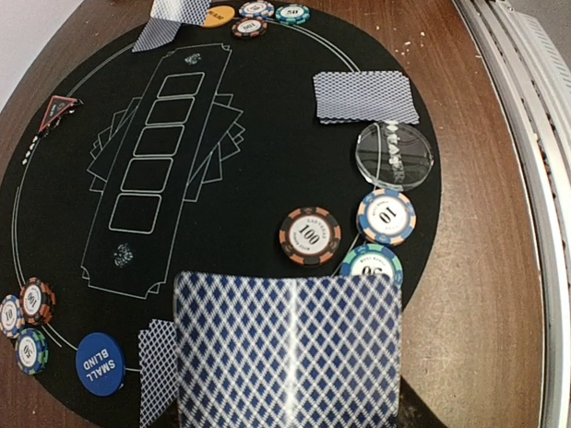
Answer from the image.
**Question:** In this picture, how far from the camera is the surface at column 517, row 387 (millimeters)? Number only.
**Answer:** 151

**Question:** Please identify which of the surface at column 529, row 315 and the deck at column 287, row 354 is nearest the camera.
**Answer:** deck at column 287, row 354

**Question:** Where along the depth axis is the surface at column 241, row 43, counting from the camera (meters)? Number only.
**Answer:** 0.30

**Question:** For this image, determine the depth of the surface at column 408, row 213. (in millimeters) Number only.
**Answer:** 199

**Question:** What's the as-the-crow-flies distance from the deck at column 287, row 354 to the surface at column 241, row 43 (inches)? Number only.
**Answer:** 13

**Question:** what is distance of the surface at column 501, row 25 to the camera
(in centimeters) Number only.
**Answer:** 30

